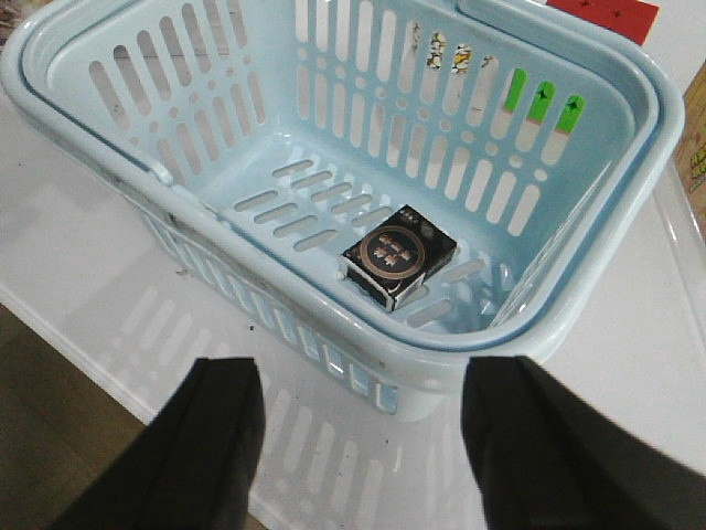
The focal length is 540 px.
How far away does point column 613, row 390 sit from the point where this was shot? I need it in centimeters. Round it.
38 cm

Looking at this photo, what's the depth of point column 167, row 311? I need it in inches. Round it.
16 in

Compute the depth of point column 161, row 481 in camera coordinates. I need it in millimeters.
77 mm

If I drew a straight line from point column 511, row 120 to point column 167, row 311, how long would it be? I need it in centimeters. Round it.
28 cm

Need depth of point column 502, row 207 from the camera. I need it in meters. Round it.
0.42 m

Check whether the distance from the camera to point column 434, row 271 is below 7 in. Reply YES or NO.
NO

